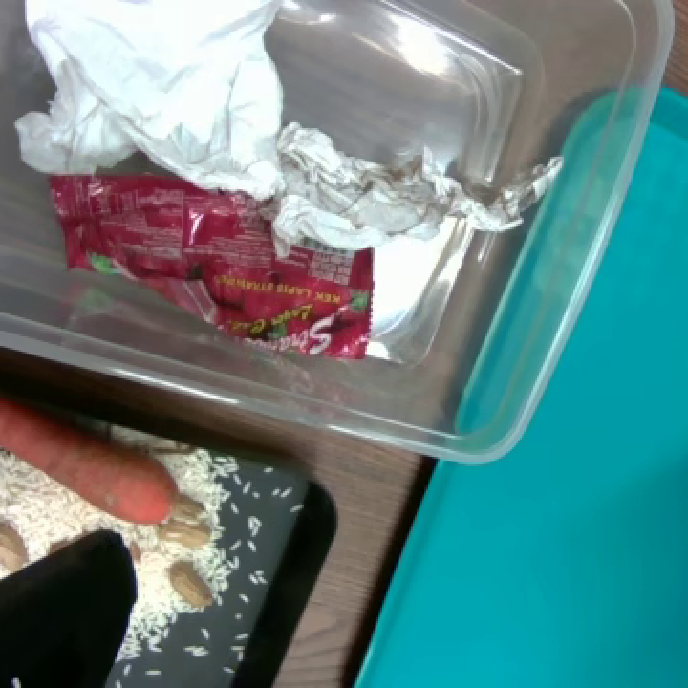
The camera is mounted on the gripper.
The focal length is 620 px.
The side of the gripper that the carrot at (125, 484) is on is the left.
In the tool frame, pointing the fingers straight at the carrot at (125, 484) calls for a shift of 5 in to the left and 4 in down.
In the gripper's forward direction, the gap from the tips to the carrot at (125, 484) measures 6 in.
